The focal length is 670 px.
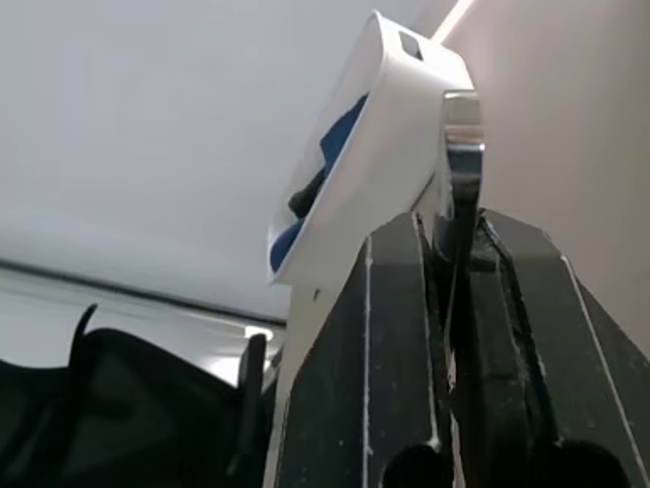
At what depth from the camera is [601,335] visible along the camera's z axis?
0.065m

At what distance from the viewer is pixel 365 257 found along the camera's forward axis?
0.259ft

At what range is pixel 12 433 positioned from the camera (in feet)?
4.125

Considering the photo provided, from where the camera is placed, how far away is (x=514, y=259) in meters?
0.075

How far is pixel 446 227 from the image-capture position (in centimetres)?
7.3

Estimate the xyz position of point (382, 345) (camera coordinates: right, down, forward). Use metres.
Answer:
(0.006, 0.010, 0.065)

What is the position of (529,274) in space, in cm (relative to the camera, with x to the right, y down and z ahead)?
(2.2, 0.3, 7.2)

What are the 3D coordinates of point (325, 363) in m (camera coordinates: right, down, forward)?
(0.000, 0.012, 0.067)

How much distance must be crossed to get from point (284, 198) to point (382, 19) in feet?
0.652

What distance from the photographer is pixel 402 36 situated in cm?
56.1

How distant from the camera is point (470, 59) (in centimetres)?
55.4

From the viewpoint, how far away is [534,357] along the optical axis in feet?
0.205

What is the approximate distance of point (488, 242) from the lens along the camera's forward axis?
0.079 meters
